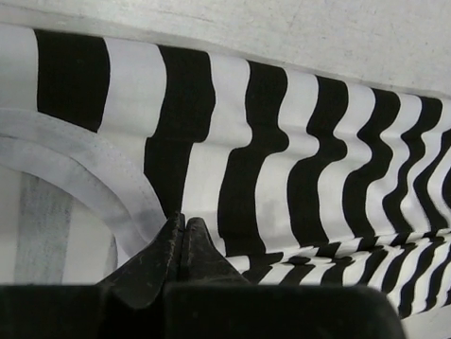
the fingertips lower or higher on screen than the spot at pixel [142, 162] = lower
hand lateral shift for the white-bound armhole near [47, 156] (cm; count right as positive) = -5.1
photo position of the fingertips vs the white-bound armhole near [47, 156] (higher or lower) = lower
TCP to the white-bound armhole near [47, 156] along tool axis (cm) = 1.2
